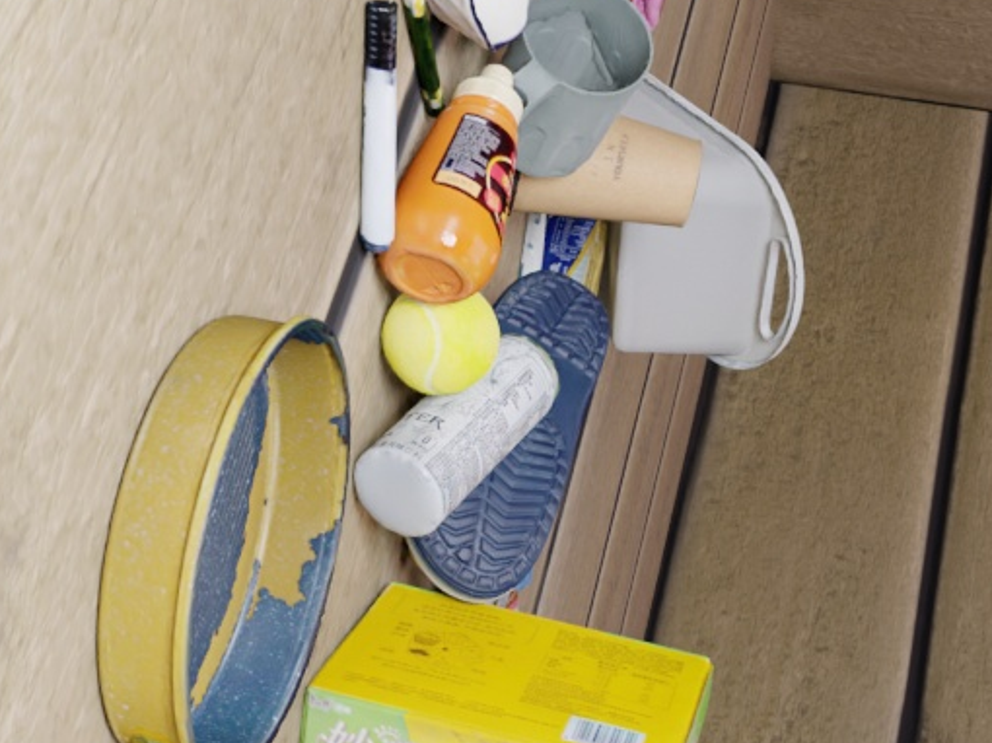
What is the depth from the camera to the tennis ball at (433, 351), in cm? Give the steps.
Edges: (379, 340), (500, 340)
True span parallel to the image plane ≈ 6.8 cm
Span in the image = 500 - 379 = 121 px
Focal length ≈ 1780 px
Distance = focal length × true span / span in the image = 1780 × 6.8 / 121 = 100.0 cm
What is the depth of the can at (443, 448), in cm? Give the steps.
Edges: (542, 349), (372, 518)
True span parallel to the image plane ≈ 13.9 cm
Span in the image = √((542 - 372)² + (518 - 349)²) = 240 px
Distance = focal length × true span / span in the image = 1780 × 13.9 / 240 = 103.1 cm
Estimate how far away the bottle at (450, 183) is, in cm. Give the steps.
Edges: (494, 63), (425, 303)
True span parallel to the image plane ≈ 13.6 cm
Span in the image = √((494 - 425)² + (303 - 63)²) = 250 px
Distance = focal length × true span / span in the image = 1780 × 13.6 / 250 = 96.8 cm
